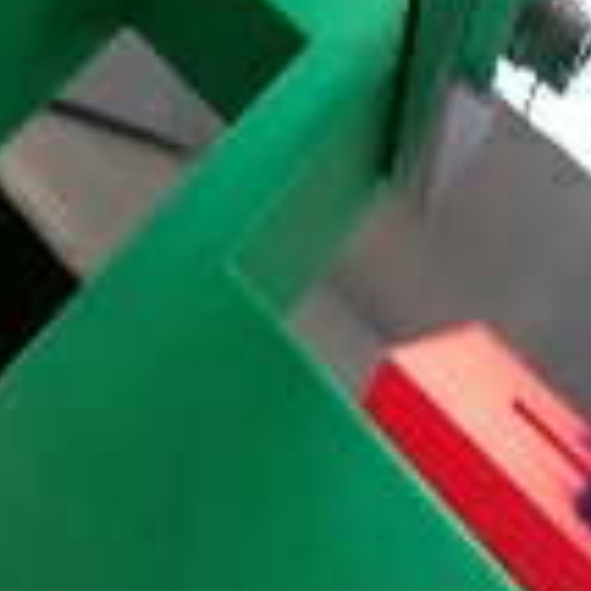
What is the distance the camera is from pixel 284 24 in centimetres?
12.5

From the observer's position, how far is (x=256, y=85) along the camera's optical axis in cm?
13.8

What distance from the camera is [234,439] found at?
9.7 cm

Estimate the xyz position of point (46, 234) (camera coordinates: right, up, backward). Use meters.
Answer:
(-0.046, 0.009, -0.157)

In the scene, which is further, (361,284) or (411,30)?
(361,284)

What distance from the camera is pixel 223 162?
112mm

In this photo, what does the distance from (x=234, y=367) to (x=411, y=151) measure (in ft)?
0.146

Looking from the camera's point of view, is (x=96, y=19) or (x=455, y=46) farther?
(x=96, y=19)

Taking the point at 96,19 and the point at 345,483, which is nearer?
the point at 345,483

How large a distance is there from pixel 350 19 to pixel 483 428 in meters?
0.172

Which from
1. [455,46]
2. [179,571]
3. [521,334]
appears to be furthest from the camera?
[521,334]

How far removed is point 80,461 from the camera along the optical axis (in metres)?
0.094

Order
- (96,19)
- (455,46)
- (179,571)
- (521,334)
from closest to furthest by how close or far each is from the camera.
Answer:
(179,571) < (455,46) < (96,19) < (521,334)

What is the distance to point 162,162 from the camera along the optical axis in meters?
0.533

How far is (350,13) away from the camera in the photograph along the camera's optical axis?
12.4cm

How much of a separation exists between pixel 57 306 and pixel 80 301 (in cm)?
5.6

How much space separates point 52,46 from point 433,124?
0.217 ft

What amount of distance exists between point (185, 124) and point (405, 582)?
20.32 inches

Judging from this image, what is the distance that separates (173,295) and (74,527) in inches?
0.93

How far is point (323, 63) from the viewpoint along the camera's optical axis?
0.393 ft

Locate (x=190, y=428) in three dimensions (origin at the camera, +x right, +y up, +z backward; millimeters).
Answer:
(-12, -11, -97)

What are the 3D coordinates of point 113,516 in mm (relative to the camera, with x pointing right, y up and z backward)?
(-19, -17, -92)

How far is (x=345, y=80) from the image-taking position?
0.119 m
